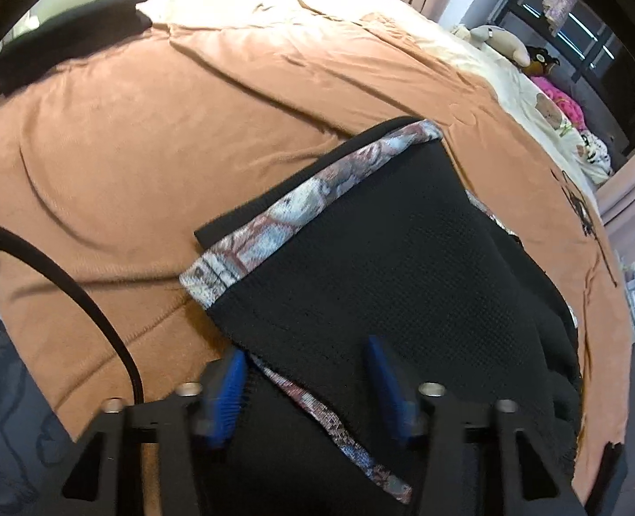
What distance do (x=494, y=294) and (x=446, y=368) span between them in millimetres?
43

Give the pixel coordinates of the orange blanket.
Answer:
(145, 147)

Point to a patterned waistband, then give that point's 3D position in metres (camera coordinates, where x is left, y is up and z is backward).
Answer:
(295, 213), at (0.010, 0.021, -0.132)

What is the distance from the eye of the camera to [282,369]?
0.106 m

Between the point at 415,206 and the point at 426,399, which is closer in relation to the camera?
the point at 426,399

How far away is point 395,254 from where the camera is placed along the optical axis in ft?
0.425

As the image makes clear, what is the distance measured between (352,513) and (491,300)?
0.114 m

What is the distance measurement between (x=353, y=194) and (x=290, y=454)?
127 millimetres

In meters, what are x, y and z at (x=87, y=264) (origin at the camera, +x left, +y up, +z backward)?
(0.135, -0.002, -0.125)

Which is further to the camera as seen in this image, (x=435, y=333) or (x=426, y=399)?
(x=435, y=333)

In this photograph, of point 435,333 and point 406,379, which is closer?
point 406,379

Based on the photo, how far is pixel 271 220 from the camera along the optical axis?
0.130 meters

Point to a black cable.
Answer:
(70, 280)

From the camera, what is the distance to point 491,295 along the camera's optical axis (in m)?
0.116

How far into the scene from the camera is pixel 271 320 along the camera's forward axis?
116mm

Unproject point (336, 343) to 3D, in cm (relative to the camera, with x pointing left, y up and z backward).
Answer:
(-0.8, -3.5, -11.2)

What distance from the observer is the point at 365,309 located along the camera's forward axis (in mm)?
119

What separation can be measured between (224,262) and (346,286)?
0.183 feet

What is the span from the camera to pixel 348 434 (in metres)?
0.098

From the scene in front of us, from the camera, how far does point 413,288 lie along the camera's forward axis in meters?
0.121
